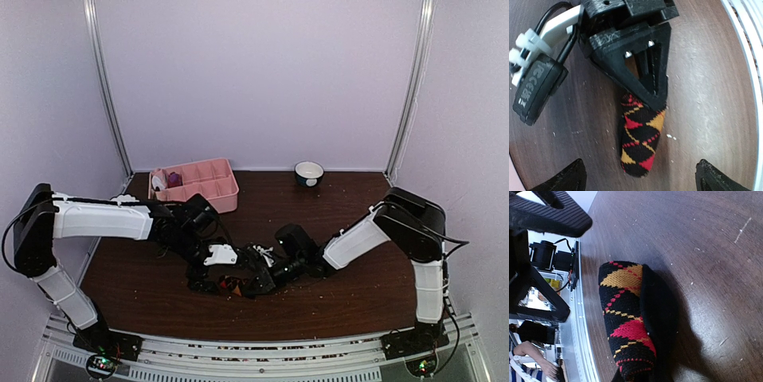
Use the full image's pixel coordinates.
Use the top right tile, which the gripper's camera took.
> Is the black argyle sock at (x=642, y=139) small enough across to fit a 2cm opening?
No
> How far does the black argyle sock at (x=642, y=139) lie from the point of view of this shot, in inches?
Somewhere near 4.6in.
